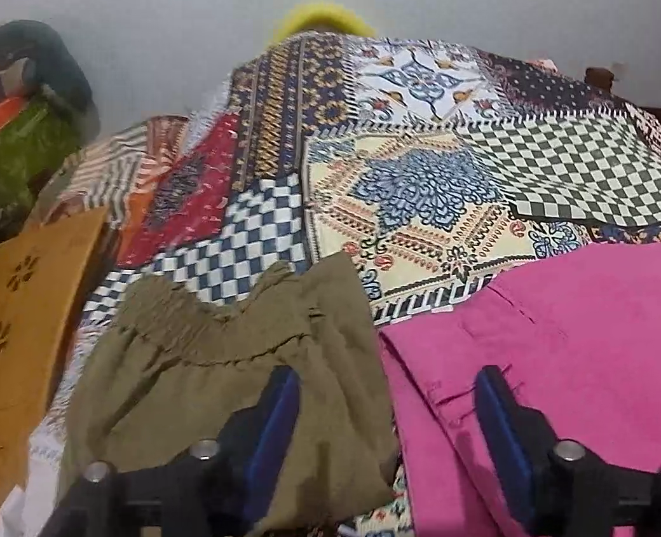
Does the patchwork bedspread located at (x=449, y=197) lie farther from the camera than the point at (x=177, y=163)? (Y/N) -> N.
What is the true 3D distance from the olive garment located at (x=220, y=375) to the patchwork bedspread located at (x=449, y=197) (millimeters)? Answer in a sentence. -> The real-world distance between the olive garment located at (x=220, y=375) and the patchwork bedspread located at (x=449, y=197) is approximately 222 millimeters.
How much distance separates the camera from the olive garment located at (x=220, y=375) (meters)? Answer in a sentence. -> Measured from the camera, the olive garment located at (x=220, y=375) is 0.245 meters away.
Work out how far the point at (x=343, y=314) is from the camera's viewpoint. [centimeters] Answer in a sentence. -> From where the picture was taken, the point at (x=343, y=314) is about 27.0 centimeters away.
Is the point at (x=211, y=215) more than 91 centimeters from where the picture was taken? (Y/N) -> N.
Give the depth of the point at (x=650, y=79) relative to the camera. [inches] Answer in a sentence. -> The point at (x=650, y=79) is at a depth of 47.9 inches.
